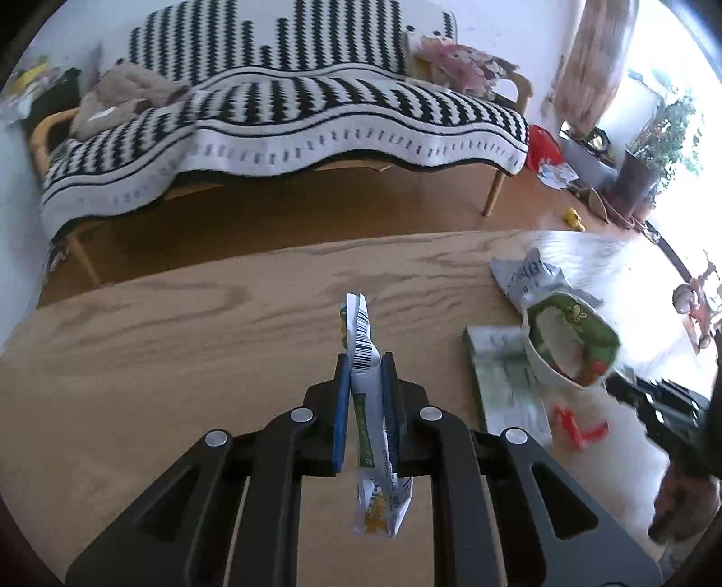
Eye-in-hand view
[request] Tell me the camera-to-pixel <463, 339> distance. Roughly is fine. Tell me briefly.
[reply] It's roughly 211 millimeters from the lens.
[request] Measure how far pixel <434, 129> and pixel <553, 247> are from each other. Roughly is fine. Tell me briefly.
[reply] Estimated: 520 millimeters.
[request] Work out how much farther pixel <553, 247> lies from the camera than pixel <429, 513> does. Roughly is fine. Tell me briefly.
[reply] It's 186 millimeters farther away.
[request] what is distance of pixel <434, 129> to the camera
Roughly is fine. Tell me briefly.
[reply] It's 656 millimeters away.
